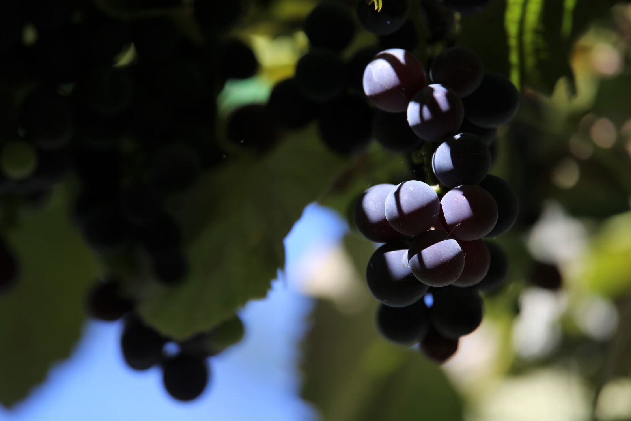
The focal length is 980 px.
**Question:** I need the length of the dark purple grape at pixel (393, 276).
**Answer:** 0.017 metres

**Question:** I'm curious how wide the grape cluster at pixel (442, 208) is.
A) 0.074 metres
B) 0.041 metres
**Answer:** B) 0.041 metres

**Question:** what is distance of the grape cluster at pixel (442, 208) to the camera
A) 0.248 metres
B) 0.152 metres
**Answer:** A) 0.248 metres

**Question:** How far does the green grape leaf at pixel (240, 233) lie from the point of view of this shot?
A) 0.718 metres
B) 0.359 metres
C) 2.871 metres
D) 1.436 metres
**Answer:** B) 0.359 metres

**Question:** How far does the camera sit from the dark purple grape at pixel (393, 276)?
A) 0.079 metres
B) 0.248 metres
C) 0.438 metres
D) 0.140 metres
**Answer:** B) 0.248 metres

